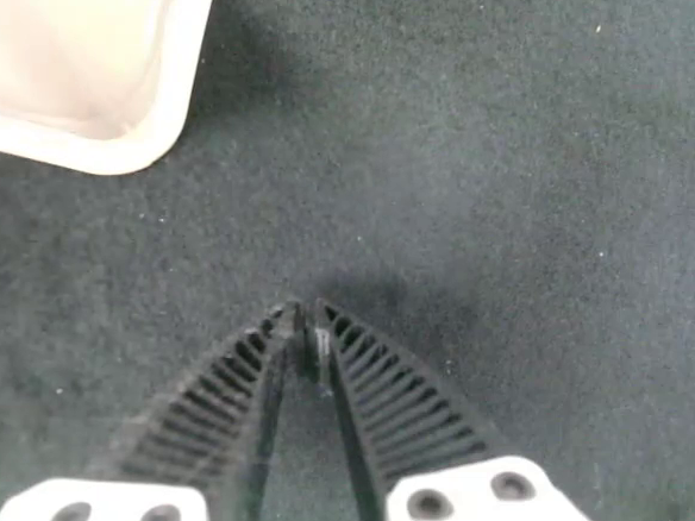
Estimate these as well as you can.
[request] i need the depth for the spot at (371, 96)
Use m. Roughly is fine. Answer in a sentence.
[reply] The spot at (371, 96) has a depth from the camera of 0.15 m.
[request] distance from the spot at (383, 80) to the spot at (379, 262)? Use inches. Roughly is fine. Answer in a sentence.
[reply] The direct distance between the spot at (383, 80) and the spot at (379, 262) works out to 2 in.
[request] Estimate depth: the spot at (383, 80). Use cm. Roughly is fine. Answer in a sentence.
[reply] Seen from the camera, the spot at (383, 80) lies at a depth of 15 cm.
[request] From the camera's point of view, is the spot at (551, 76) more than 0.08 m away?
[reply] Yes.
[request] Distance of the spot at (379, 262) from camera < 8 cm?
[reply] No.
